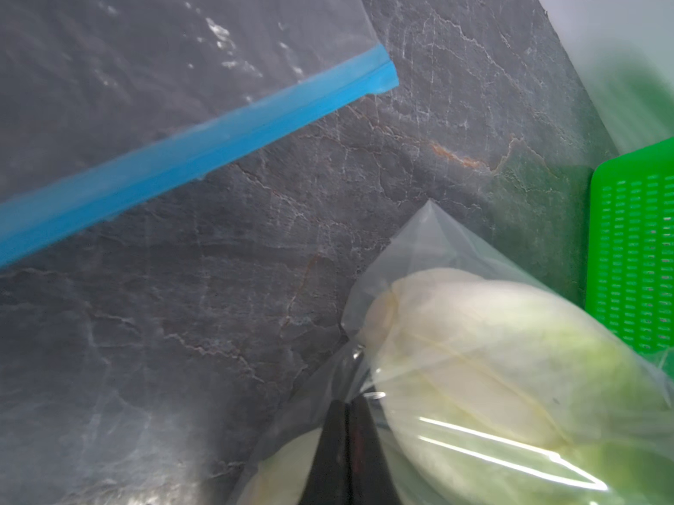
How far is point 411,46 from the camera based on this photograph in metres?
0.18

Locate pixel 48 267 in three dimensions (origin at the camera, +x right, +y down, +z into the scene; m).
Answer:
(-0.095, 0.005, 0.097)

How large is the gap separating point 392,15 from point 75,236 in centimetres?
18.9

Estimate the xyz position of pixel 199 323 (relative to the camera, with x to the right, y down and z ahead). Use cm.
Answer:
(-5.7, 2.7, 12.2)

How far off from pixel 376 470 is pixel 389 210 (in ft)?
0.43

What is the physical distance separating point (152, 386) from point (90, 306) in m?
0.04

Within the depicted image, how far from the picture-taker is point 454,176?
20.4cm

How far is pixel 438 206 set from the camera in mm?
194

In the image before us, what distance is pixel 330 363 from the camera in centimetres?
15.4

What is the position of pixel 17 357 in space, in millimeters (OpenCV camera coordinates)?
(-101, 31, 94)

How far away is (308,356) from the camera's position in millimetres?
147

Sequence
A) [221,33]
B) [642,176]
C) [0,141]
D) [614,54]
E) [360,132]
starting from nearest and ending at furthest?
1. [0,141]
2. [221,33]
3. [360,132]
4. [642,176]
5. [614,54]

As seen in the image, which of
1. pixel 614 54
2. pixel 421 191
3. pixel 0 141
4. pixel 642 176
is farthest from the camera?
pixel 614 54

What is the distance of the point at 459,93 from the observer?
20.5cm

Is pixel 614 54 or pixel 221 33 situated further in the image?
pixel 614 54

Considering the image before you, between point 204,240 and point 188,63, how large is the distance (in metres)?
0.07

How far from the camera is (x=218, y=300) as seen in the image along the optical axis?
125 mm

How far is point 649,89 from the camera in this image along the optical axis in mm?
340

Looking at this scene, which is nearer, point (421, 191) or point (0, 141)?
point (0, 141)

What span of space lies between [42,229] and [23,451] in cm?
7.6

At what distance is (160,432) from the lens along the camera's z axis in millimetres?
115

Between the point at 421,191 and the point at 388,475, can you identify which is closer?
the point at 388,475
